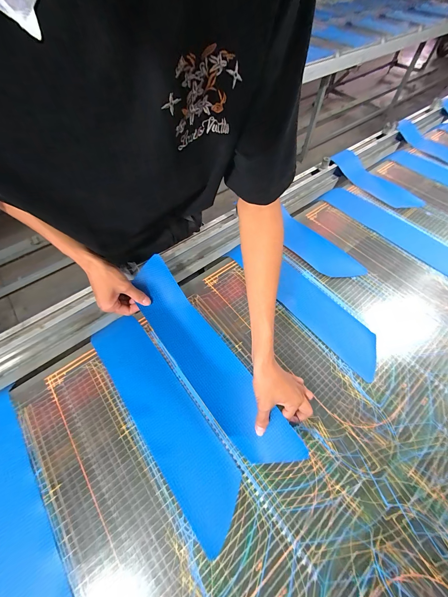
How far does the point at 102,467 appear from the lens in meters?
0.403

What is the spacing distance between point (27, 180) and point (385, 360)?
0.653 m

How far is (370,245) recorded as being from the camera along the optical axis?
663 millimetres

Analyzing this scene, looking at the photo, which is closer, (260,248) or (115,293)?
(260,248)

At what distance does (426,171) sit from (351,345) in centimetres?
83.8

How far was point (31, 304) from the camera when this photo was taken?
1.470 m

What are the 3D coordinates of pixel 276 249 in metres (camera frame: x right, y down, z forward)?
(0.080, -0.076, 0.358)

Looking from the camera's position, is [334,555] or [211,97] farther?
[334,555]

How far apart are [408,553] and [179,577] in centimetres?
34.0

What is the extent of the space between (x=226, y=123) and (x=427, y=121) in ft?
4.595

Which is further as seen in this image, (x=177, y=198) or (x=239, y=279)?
(x=239, y=279)

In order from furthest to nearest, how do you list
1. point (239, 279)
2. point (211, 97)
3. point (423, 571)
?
point (239, 279) > point (423, 571) > point (211, 97)

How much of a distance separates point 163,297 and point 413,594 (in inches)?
23.98

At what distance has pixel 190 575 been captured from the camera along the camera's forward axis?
1.101 feet

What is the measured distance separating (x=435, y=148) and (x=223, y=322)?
3.891ft

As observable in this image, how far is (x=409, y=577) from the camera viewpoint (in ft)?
1.110

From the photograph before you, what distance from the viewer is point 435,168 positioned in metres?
0.900

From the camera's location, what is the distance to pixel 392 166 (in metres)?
0.880

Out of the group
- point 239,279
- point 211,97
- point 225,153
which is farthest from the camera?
point 239,279

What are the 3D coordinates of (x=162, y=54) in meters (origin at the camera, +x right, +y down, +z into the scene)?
(-0.054, -0.215, 0.205)

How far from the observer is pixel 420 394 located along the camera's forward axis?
467 millimetres

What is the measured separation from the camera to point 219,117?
268 mm

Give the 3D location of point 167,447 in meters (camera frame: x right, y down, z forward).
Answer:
(-0.101, 0.266, 0.419)
